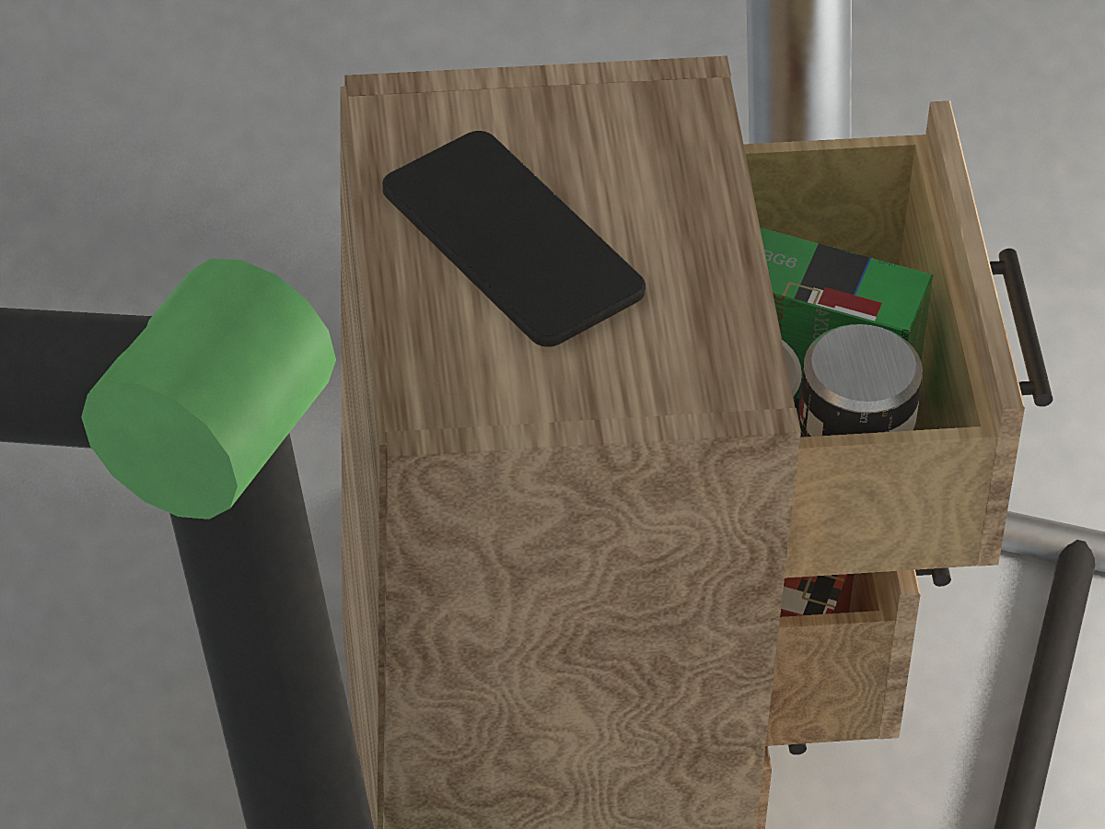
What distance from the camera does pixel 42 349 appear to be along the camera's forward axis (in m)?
2.25

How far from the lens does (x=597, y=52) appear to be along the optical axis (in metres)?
3.25

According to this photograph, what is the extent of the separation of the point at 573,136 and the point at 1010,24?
864mm

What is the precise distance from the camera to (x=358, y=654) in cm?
269.1

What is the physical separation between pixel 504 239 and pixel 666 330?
0.11m

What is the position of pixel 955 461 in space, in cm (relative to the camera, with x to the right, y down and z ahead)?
(22.3, 2.6, 243.2)

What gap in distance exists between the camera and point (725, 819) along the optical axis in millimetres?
2609

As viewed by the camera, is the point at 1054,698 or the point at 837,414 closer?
the point at 837,414

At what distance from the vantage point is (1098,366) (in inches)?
120.38

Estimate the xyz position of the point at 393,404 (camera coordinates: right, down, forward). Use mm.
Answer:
(-85, -5, 2360)

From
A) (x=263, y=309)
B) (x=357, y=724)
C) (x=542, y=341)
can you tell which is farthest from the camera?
(x=357, y=724)

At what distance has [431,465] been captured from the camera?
2344 millimetres

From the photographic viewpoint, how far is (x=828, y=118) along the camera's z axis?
8.889 feet

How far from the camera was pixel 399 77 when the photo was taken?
2.53 meters

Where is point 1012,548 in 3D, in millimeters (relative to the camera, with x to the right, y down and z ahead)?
(306, 89, 2927)

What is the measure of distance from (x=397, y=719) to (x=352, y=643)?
0.26 meters

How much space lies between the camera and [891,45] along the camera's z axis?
3269 millimetres

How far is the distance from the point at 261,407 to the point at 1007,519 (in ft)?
2.80

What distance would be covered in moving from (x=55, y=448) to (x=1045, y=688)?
2.254ft

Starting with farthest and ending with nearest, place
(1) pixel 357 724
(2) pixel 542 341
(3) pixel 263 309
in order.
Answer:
1. (1) pixel 357 724
2. (2) pixel 542 341
3. (3) pixel 263 309

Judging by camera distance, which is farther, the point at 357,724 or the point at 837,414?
the point at 357,724

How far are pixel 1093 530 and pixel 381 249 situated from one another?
0.69 metres
